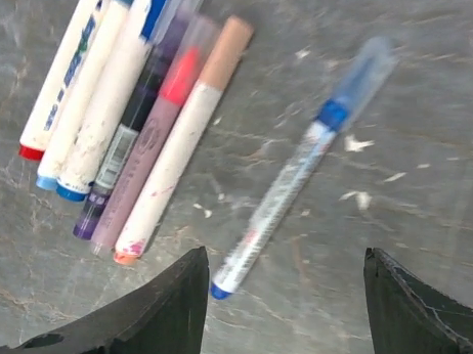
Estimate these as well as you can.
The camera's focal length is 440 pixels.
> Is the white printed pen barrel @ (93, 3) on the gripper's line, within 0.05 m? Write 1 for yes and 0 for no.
0
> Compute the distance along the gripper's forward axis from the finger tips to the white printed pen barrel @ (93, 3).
11.0 cm
